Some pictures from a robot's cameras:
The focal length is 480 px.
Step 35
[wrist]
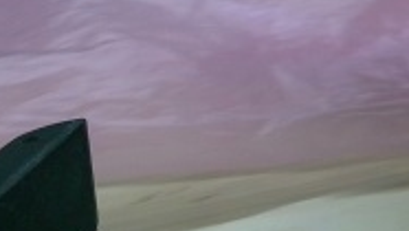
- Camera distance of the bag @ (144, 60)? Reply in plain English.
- Estimated at 17.9 centimeters.
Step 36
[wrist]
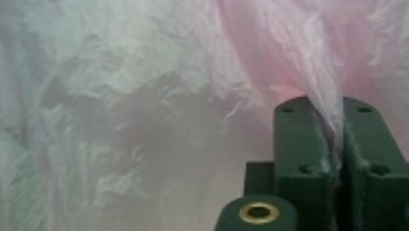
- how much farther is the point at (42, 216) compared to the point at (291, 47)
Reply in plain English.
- Just about 2.1 centimeters.
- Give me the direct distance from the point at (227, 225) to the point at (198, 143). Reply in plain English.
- That's roughly 7.7 centimeters.
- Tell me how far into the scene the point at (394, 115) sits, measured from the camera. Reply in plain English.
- That's 14.2 centimeters.
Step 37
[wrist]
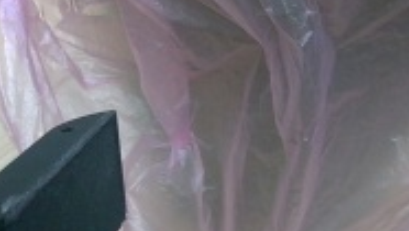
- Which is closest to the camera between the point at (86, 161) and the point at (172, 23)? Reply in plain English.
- Should be the point at (86, 161).
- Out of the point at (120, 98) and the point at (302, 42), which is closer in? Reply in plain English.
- the point at (302, 42)
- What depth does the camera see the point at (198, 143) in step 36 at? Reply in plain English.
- Maybe 14.8 centimeters.
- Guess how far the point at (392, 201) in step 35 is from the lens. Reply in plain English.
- Looks like 18.7 centimeters.
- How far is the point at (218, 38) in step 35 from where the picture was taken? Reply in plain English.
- It's about 20.4 centimeters away.
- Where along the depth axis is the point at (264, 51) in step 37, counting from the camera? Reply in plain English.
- That's 10.8 centimeters.
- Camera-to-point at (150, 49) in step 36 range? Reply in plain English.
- Estimated at 15.5 centimeters.
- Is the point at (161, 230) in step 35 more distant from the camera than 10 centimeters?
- Yes
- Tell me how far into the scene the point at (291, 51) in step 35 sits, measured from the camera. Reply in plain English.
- Its depth is about 21.4 centimeters.
